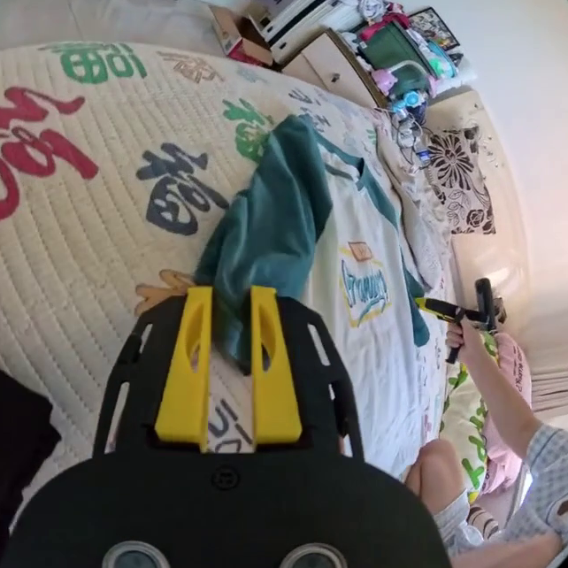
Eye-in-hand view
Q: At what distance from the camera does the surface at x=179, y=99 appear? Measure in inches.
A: 8.3 in
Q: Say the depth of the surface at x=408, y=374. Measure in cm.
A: 52.1 cm
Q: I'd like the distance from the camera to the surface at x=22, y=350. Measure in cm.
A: 8.8 cm
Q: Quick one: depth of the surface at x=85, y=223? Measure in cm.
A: 13.0 cm
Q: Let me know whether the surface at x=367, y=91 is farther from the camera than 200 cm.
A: no
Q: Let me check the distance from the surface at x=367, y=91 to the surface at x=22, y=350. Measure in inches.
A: 62.1 in
